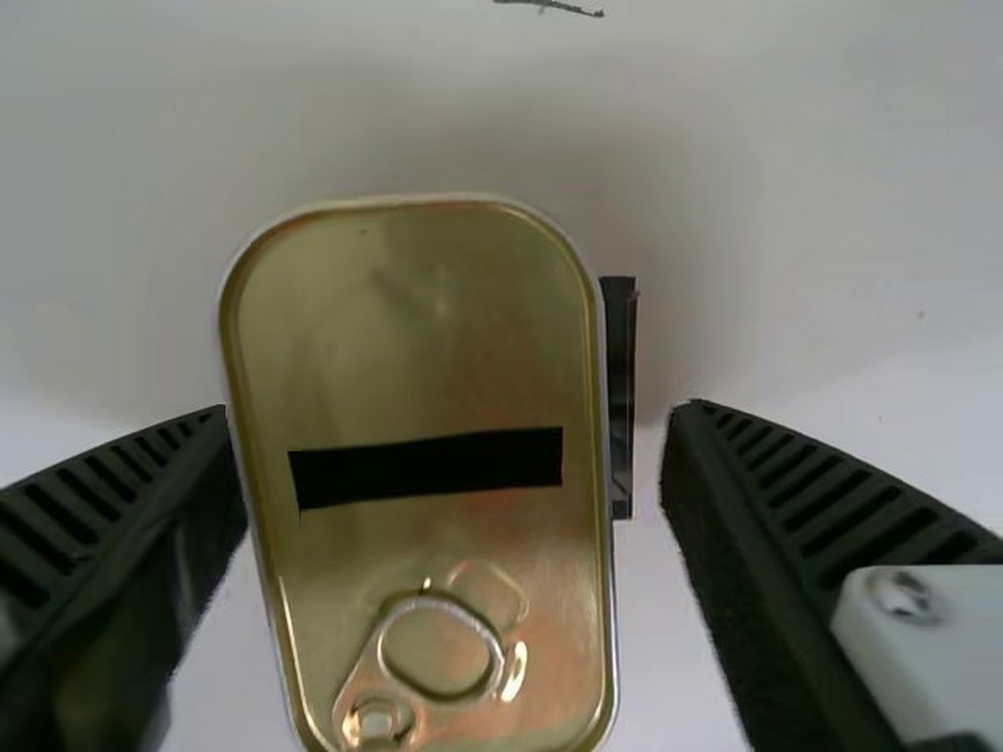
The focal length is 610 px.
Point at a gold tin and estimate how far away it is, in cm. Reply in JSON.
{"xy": [423, 351], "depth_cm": 9.3}
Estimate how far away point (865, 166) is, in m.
0.133
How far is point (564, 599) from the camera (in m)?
0.102
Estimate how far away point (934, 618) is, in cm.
6.2
